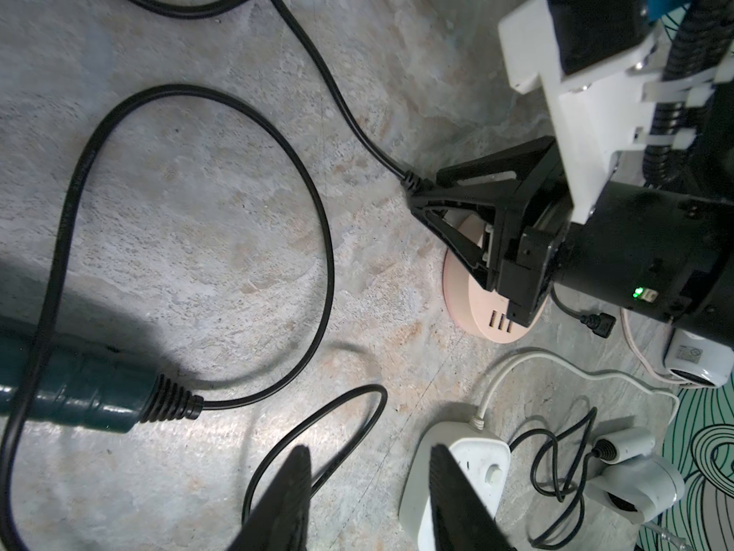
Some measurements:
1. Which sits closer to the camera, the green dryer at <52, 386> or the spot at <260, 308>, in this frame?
The green dryer at <52, 386>.
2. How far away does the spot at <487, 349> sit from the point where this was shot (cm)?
29.7 cm.
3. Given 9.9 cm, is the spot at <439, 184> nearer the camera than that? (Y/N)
N.
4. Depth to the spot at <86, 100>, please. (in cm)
14.2 cm.
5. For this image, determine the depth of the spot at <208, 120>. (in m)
0.166 m.
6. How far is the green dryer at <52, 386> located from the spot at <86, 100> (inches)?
4.6 in.
